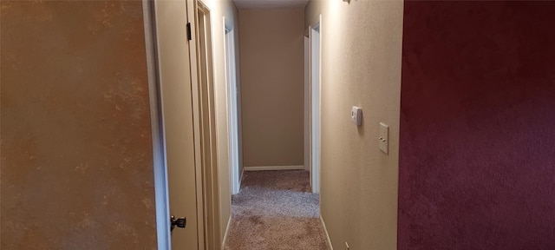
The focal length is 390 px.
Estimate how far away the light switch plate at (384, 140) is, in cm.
142.3
